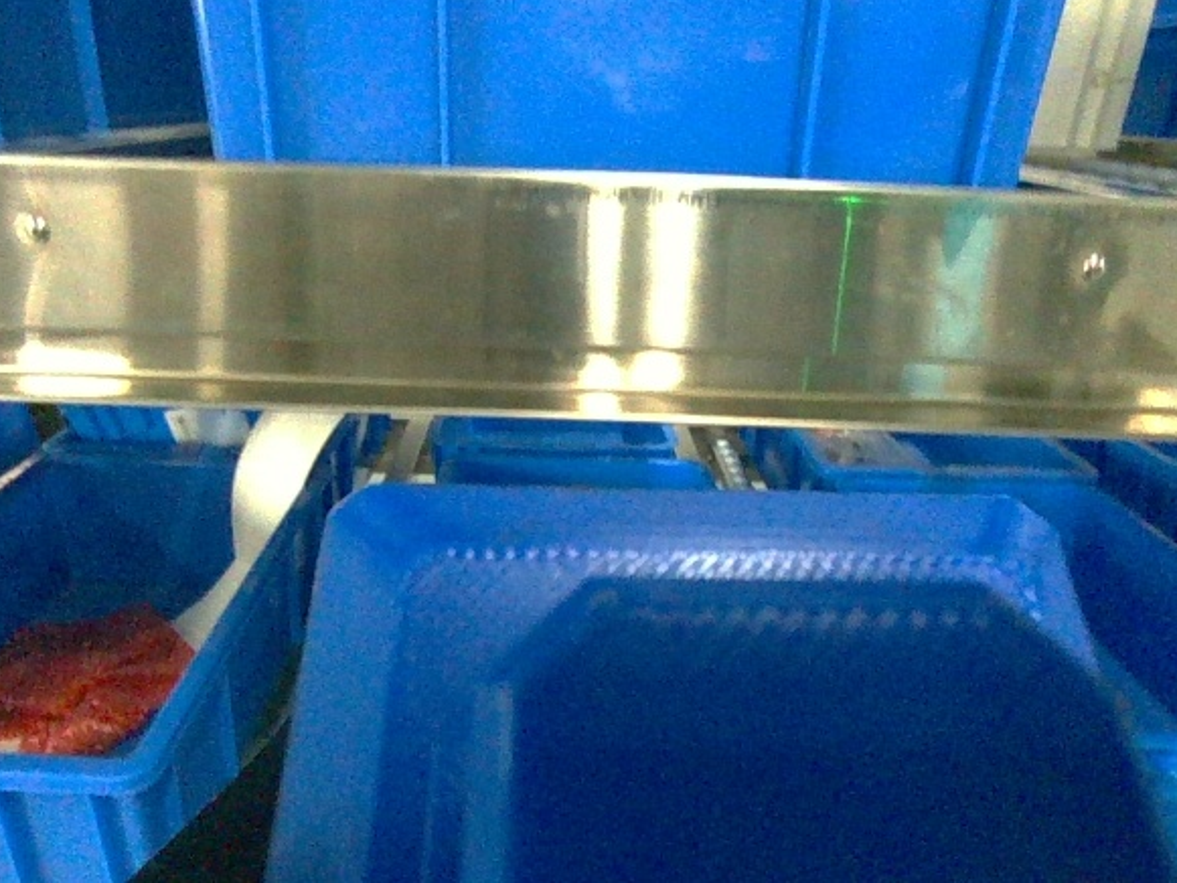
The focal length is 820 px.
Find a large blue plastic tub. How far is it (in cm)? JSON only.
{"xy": [657, 41], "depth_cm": 28.9}
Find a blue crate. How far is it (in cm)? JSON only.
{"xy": [712, 618], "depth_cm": 7.3}
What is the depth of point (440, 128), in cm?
29.7
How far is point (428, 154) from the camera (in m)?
0.303
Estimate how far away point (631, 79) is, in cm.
29.4
